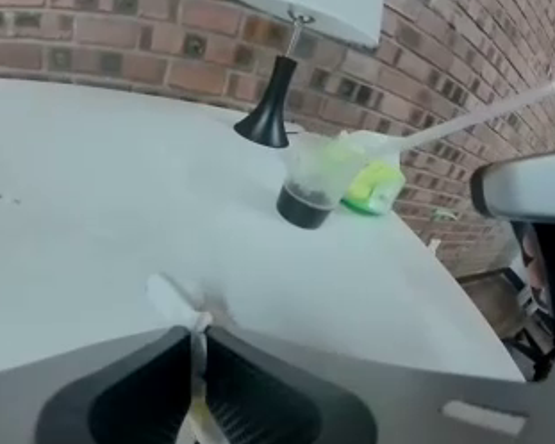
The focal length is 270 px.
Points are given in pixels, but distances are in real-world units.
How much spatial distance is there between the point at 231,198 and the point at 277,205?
4.8 centimetres

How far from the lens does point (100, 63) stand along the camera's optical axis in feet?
1.213

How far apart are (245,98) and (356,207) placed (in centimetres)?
35.4

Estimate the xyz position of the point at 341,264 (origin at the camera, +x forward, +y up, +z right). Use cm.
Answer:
(24.5, -3.8, 5.7)

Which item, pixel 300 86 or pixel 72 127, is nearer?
pixel 72 127

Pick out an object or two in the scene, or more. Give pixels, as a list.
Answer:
- tissue (177, 304)

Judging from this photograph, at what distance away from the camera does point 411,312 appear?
0.756ft

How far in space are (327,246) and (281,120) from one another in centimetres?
25.2

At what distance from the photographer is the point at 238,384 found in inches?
3.43

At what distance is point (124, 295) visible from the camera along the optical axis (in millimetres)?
135

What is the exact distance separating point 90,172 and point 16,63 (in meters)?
0.397

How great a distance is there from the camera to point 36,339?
9.2cm

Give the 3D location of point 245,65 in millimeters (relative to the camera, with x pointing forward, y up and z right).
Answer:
(489, 315, -51)

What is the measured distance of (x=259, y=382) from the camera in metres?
0.078

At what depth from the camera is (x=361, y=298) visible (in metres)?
0.220

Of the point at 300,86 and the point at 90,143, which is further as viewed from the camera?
the point at 300,86

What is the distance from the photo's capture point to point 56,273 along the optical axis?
12.1 cm

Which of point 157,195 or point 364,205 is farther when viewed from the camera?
point 364,205
